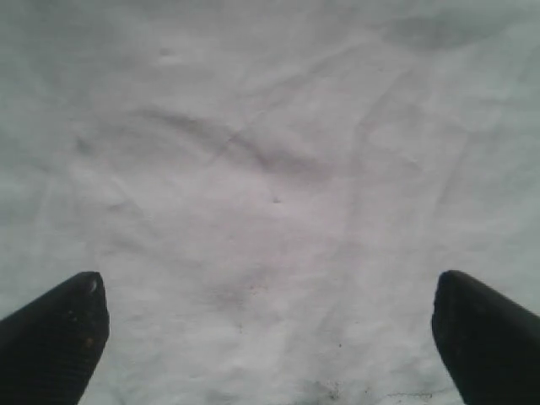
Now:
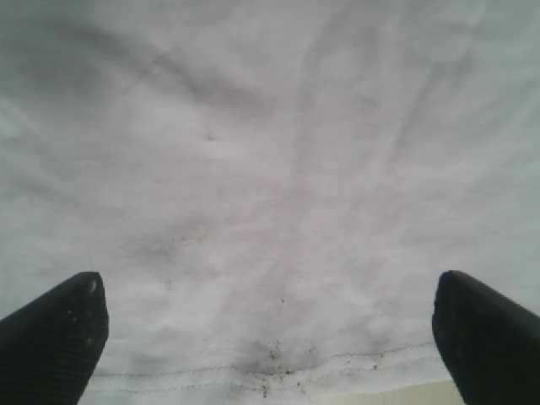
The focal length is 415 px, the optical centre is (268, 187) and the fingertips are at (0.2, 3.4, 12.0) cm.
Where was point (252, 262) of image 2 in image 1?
[312, 308]
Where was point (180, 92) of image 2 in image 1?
[250, 164]
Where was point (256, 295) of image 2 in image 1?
[315, 339]
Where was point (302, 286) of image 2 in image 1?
[357, 330]
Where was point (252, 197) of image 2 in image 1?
[311, 250]
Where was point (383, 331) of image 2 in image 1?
[431, 372]
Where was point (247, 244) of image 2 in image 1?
[307, 291]
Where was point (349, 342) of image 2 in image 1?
[400, 382]
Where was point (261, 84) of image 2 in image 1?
[318, 154]
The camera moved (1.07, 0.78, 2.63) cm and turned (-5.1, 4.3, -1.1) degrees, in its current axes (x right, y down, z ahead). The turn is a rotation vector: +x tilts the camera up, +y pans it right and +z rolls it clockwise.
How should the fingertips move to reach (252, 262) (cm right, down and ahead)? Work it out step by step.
Same point in image 1: (312, 308)
Lens distortion: small
With the camera's turn undone = (312, 308) rotated by (5.1, -4.3, 1.1) degrees = (278, 269)
Parallax in x = 278 - 252 = 26 px
Pixels from centre = 278 - 268 = 10 px
Depth = (focal length * move right - pixels from centre * move ahead) / parallax = (415 * 1.07 - 10 * 2.63) / 26 = (444.05 - 26.3) / 26 = 417.75 / 26 = 16.1 cm
Right of the camera = (x - centre x) * depth / focal length = (252 - 268) * 16.1 / 415 = -0.6 cm
Down from the camera = (y - centre y) * depth / focal length = (262 - 187) * 16.1 / 415 = 2.9 cm
Offset = (right, down, depth) - fingertips = (-0.6, 2.9, 16.1) - (0.2, 3.4, 12.0) = (-0.8, -0.5, 4.1) cm
Between the fingers? no
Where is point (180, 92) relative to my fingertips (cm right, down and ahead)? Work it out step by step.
Same point in image 1: (250, 164)
Lens distortion: small
With the camera's turn undone = (250, 164) rotated by (5.1, -4.3, 1.1) degrees = (219, 126)
Parallax in x = 219 - 180 = 39 px
Pixels from centre = 219 - 268 = -49 px
Depth = (focal length * move right - pixels from centre * move ahead) / parallax = (415 * 1.07 - (-49) * 2.63) / 39 = (444.05 - (-128.87)) / 39 = 572.92 / 39 = 14.7 cm
Right of the camera = (x - centre x) * depth / focal length = (180 - 268) * 14.7 / 415 = -3.1 cm
Down from the camera = (y - centre y) * depth / focal length = (92 - 187) * 14.7 / 415 = -3.4 cm
Offset = (right, down, depth) - fingertips = (-3.1, -3.4, 14.7) - (0.2, 3.4, 12.0) = (-3.3, -6.8, 2.7) cm
Between the fingers? no
